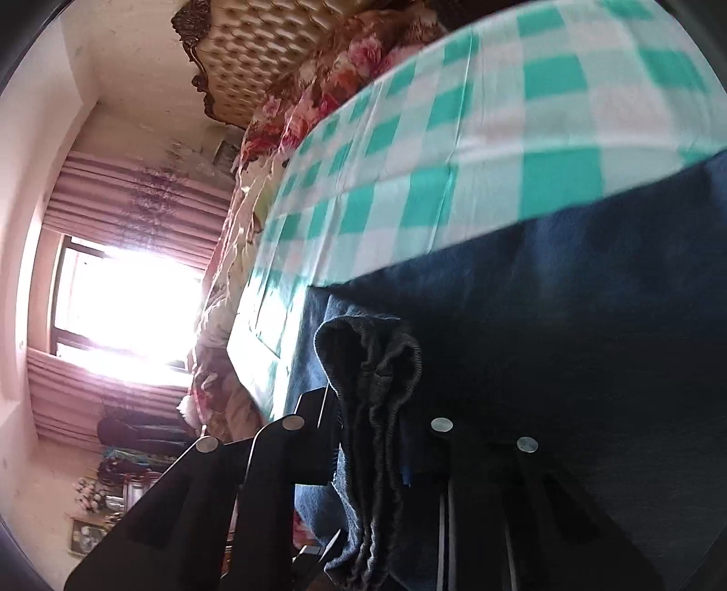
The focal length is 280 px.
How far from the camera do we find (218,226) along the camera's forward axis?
2.366 meters

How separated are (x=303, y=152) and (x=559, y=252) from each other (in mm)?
619

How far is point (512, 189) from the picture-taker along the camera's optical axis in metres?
0.150

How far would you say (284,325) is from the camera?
407 millimetres

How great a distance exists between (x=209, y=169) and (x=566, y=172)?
296.2 centimetres

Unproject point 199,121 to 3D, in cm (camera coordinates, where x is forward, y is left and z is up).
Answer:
(187.6, 154.7, 169.9)

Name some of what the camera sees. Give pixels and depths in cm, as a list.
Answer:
- bed [500,149]: 16.2 cm

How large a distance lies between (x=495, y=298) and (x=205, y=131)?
2.994m

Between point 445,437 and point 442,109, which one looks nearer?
point 445,437

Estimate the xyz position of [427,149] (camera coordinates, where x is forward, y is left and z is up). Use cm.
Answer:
(22.8, -5.8, 14.2)

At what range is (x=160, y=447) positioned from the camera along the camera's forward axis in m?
1.698

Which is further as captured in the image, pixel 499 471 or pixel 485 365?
pixel 485 365

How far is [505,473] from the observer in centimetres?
6.0

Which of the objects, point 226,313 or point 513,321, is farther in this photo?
point 226,313

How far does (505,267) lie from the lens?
5.33 inches

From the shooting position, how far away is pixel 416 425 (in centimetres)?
8.5

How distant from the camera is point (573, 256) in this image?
0.103 meters

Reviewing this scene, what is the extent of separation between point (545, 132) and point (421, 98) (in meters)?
0.182
